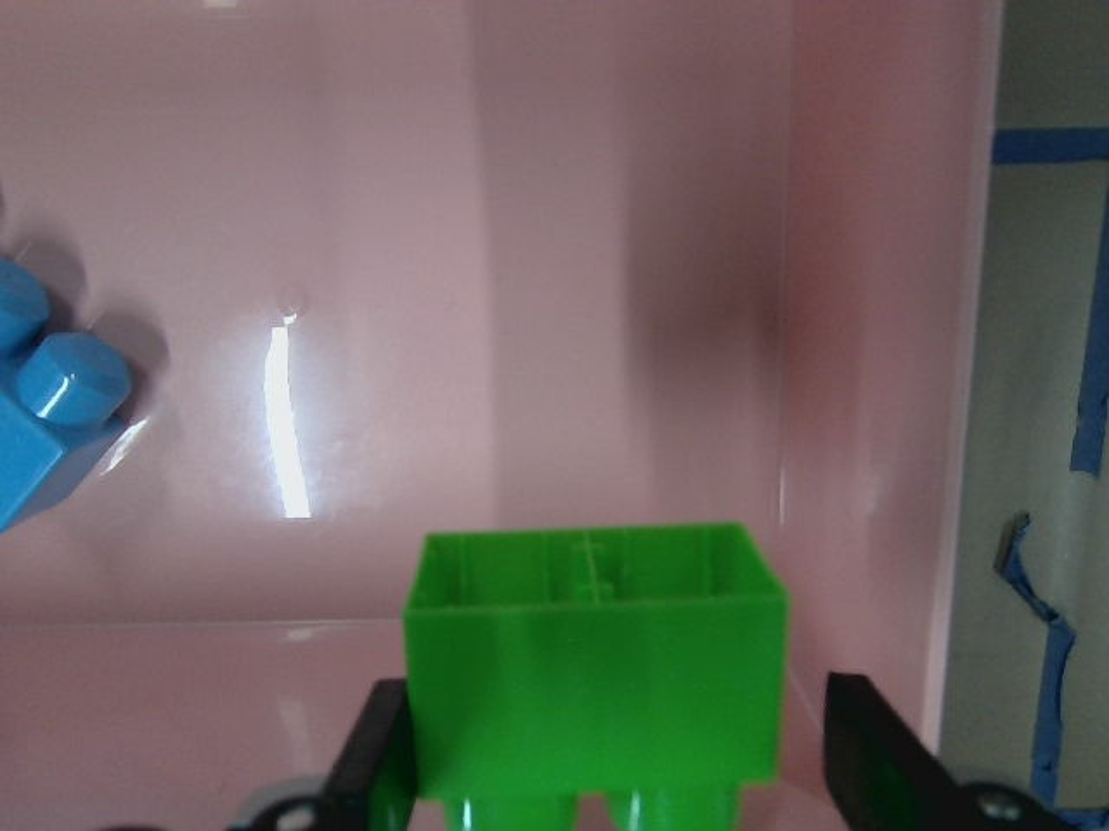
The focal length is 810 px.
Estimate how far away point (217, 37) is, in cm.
23.4
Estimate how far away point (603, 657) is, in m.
0.138
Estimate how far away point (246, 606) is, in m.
0.277
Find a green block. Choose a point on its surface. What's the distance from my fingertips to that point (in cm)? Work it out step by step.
Where the fingertips would meet: pixel (617, 705), depth ≈ 16.0 cm
Green block: pixel (586, 658), depth ≈ 13.8 cm
Forward = object depth − fingertip depth = 13.8 − 16.0 = -2.2 cm
Right of the fingertips ≈ -0.7 cm
Down from the fingertips ≈ -1.6 cm
Distance = √(forward² + right² + down²) = √((-2.2)² + (-0.7)² + (-1.6)²) = 2.8 cm
